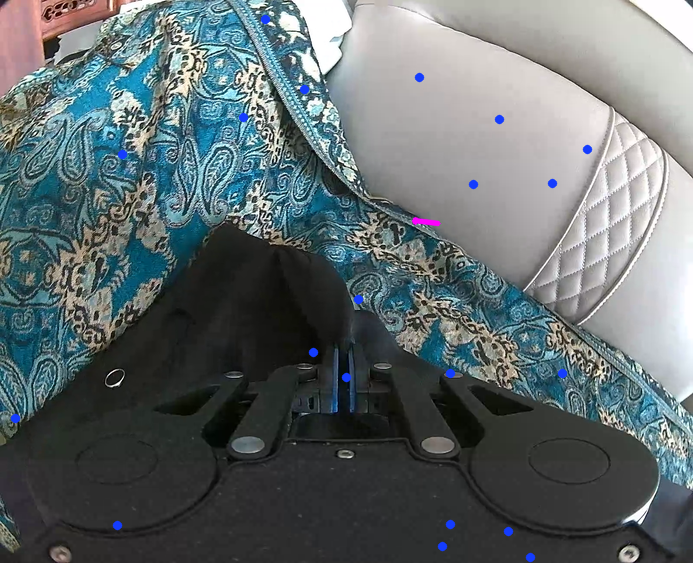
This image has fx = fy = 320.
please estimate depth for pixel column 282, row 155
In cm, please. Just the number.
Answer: 32.0
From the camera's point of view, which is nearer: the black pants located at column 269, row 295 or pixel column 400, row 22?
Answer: black pants located at column 269, row 295
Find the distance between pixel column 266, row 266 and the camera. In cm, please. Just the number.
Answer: 24.1
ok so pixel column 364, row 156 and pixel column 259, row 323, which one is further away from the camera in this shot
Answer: pixel column 364, row 156
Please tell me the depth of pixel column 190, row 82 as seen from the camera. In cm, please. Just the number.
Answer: 21.5
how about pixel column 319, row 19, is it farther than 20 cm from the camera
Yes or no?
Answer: yes
